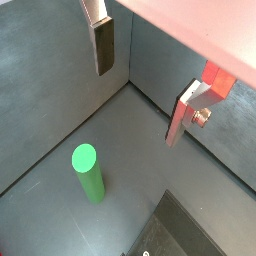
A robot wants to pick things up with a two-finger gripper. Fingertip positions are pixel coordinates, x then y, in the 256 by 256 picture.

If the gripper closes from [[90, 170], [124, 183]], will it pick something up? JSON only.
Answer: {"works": false, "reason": "finger_hits_object"}

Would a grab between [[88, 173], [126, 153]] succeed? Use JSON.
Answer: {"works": false, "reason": "finger_hits_object"}

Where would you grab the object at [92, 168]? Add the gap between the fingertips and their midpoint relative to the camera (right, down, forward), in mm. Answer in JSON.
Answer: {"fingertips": [[71, 182], [105, 160]], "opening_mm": 54, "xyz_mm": [-53, 46, 230]}

